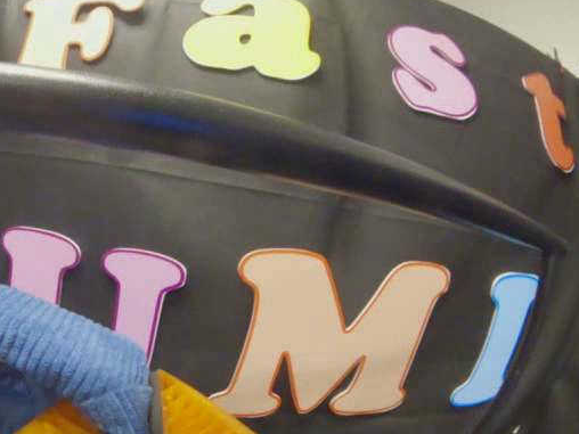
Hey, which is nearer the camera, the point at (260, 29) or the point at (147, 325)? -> the point at (147, 325)
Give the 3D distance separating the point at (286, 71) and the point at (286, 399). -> about 56.6 cm
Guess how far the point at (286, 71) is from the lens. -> about 55.0 cm
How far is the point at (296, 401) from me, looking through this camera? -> about 48.4 cm
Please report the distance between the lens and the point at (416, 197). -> about 11.6 cm
